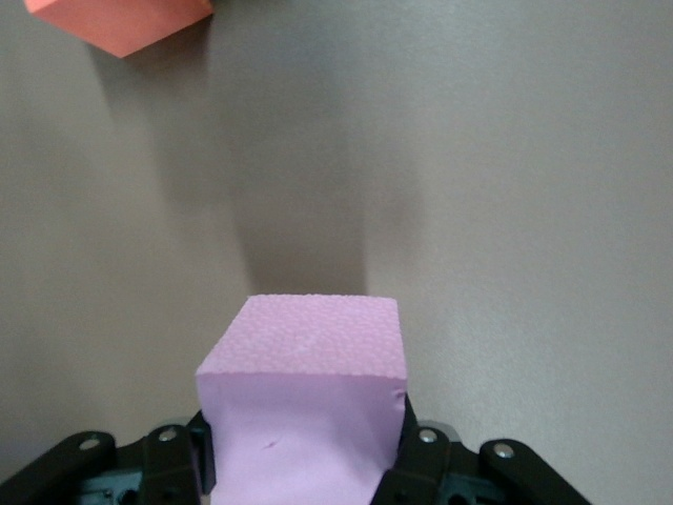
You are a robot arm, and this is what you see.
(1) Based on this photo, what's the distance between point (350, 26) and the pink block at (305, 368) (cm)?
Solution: 17.9 cm
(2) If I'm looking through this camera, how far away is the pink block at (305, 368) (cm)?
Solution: 12.4 cm
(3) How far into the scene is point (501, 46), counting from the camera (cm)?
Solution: 20.4 cm
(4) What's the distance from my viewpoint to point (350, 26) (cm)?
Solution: 21.3 cm
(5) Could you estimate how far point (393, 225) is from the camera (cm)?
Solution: 22.5 cm
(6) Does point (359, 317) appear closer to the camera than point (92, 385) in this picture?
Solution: yes
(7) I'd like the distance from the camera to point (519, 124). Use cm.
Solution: 20.8 cm
